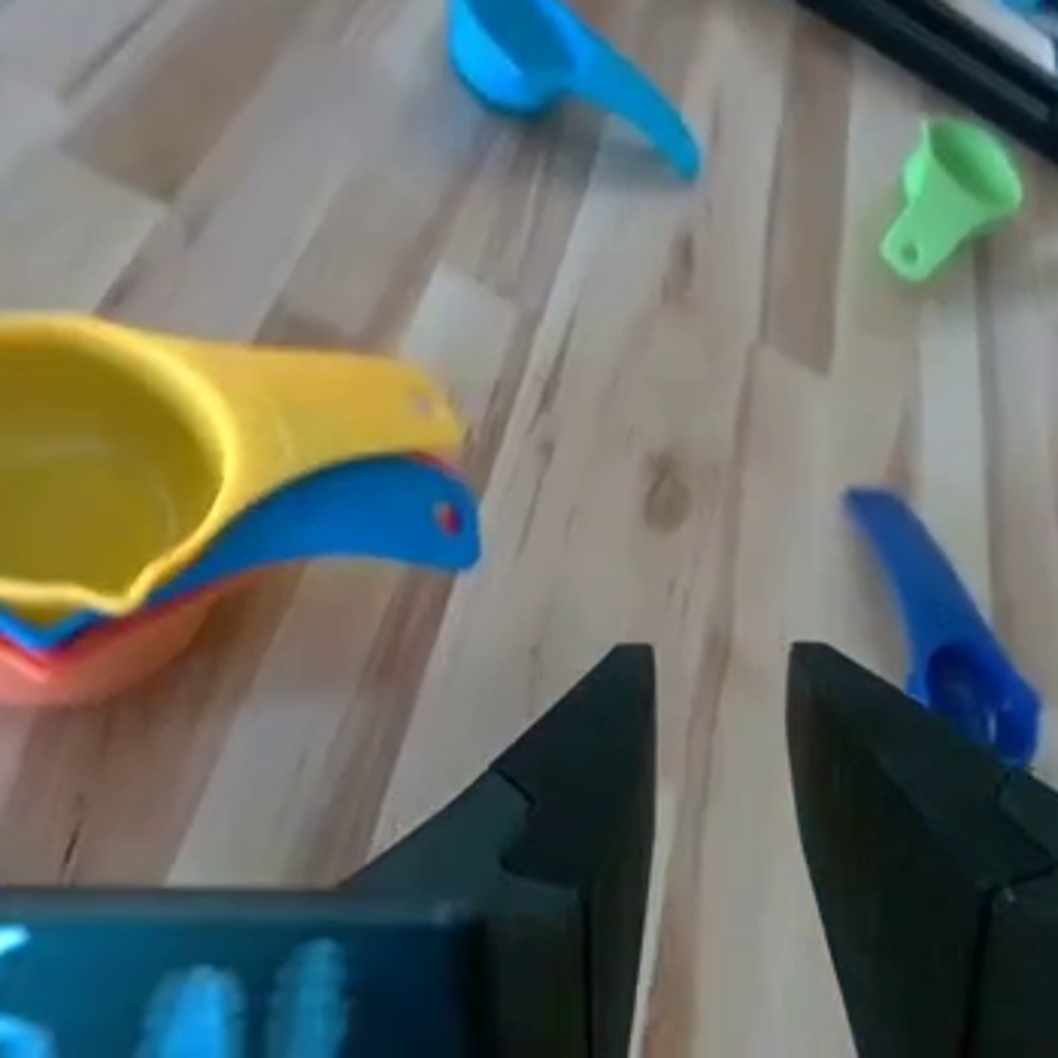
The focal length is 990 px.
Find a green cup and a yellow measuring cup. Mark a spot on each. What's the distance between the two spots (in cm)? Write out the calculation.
Green cup: pixel (962, 180), depth ≈ 54.5 cm
Yellow measuring cup: pixel (62, 441), depth ≈ 24.2 cm
Difference across the image ≈ 36.4 cm
Depth difference = 54.5 − 24.2 = 30.3 cm
Straight-line distance = √(difference across the image² + depth difference²) = √(36.4² + 30.3²) = 47.4 cm
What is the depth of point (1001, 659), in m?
0.375
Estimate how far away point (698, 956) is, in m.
0.290
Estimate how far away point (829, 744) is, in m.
0.089
